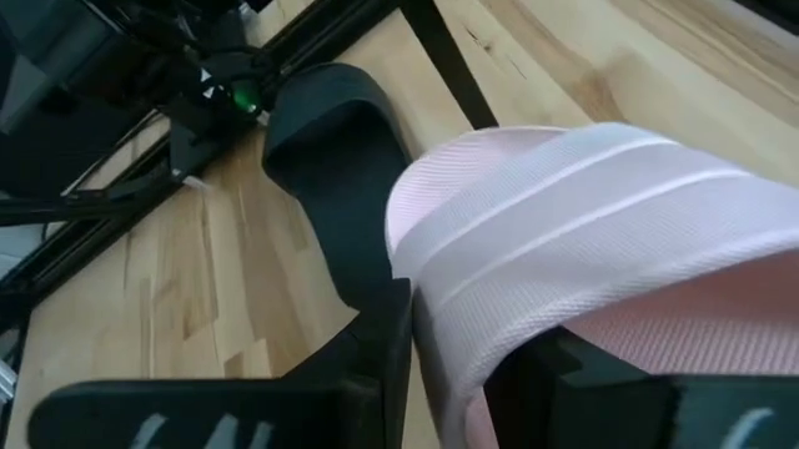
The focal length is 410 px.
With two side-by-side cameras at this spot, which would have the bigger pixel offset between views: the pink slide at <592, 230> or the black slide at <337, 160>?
the pink slide
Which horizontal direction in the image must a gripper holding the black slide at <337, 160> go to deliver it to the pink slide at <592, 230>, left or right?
right
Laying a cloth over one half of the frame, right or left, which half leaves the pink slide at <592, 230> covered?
right
